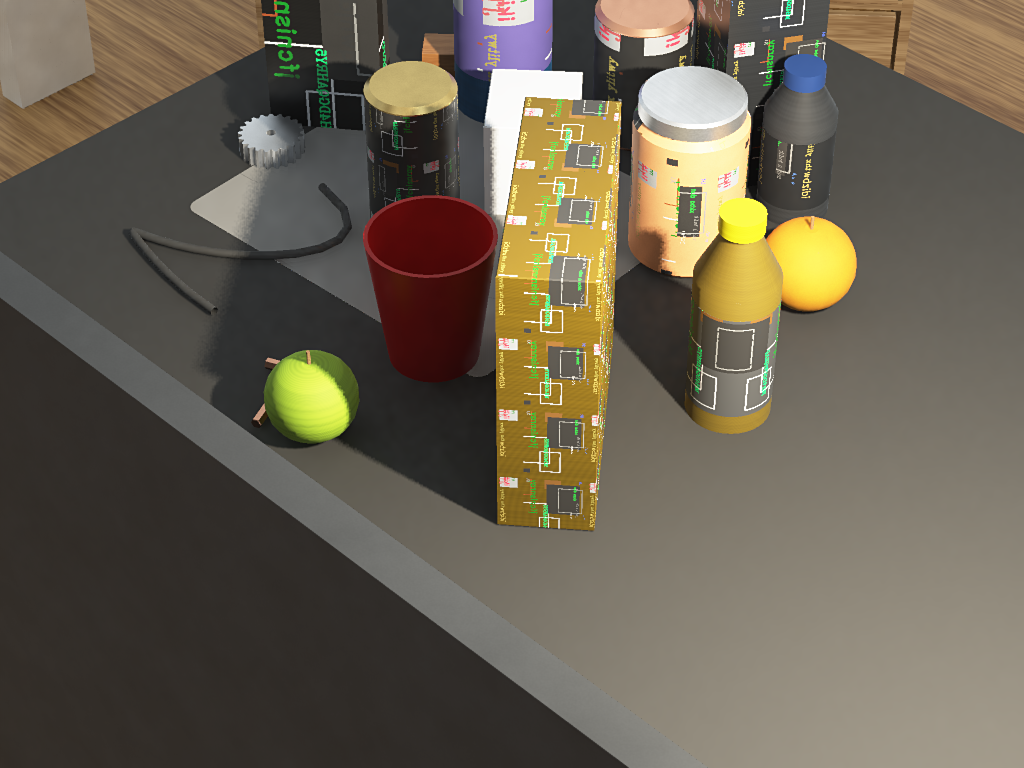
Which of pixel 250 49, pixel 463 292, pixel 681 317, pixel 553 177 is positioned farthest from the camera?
pixel 250 49

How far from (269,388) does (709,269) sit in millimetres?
294

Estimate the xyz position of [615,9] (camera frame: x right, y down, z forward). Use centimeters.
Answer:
(7.7, -27.8, 169.0)

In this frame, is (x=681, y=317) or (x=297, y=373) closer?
(x=297, y=373)

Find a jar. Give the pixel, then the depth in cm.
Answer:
(685, 164), 155.4 cm

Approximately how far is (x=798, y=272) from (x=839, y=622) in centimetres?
28.5

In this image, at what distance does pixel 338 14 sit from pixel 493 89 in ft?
0.44

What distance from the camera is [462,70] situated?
1.75 metres

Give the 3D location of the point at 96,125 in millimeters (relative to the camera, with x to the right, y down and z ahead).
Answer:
(-574, -357, 3145)

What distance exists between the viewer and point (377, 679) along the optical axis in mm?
932

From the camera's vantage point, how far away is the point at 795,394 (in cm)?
153.2

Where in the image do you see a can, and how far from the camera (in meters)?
(411, 133), 1.582 meters

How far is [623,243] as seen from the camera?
65.20 inches

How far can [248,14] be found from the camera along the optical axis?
3.36 meters

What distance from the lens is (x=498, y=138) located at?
1.64 m

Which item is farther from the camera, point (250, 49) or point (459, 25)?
point (250, 49)

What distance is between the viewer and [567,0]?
6.252ft

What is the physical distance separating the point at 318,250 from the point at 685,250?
10.44 inches

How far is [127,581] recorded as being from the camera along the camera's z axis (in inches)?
42.26
